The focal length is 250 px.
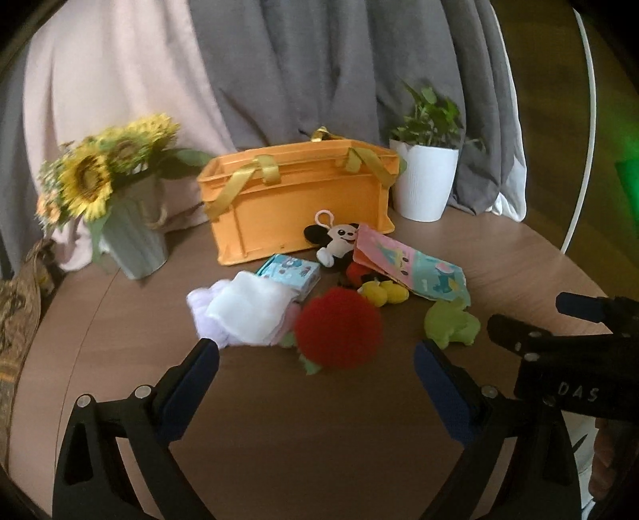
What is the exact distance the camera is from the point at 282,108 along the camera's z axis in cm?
39.8

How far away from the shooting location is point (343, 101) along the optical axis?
39.5 centimetres

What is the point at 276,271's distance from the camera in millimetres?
307

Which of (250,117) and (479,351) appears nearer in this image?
(479,351)

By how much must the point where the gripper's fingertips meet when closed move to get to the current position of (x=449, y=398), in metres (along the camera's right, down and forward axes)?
(0.049, 0.012, -0.058)

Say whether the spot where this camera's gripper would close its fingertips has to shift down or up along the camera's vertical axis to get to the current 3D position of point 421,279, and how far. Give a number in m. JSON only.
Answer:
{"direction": "up", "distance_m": 0.024}

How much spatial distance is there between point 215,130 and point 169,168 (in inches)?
4.71

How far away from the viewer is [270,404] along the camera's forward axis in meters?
0.196

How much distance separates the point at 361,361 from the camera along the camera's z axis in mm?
205

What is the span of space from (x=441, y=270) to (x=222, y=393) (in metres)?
0.301

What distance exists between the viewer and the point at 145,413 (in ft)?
0.175

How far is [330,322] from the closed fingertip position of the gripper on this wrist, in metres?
0.071

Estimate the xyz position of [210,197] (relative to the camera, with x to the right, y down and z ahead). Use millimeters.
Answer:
(-139, -97, 288)

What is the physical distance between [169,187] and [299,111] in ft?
1.035

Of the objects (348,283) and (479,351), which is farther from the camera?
(348,283)

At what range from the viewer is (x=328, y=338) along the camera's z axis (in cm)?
19.7

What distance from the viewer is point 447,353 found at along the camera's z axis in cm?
22.1

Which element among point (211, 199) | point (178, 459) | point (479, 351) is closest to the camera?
point (178, 459)

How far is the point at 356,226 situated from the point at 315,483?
0.333m

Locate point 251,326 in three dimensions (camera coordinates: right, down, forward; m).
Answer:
(-0.062, 0.052, 0.221)

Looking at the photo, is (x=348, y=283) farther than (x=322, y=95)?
No

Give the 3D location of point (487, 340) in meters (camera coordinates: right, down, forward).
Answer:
(0.197, 0.080, 0.224)

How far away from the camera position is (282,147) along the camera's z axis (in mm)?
435

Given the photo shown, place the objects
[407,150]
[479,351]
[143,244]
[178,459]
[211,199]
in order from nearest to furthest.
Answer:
[178,459] → [479,351] → [211,199] → [143,244] → [407,150]

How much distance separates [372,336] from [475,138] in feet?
1.678

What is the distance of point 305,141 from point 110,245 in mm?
431

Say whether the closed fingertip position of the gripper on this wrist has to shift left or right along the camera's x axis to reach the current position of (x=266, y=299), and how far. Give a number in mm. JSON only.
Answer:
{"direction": "left", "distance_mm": 52}
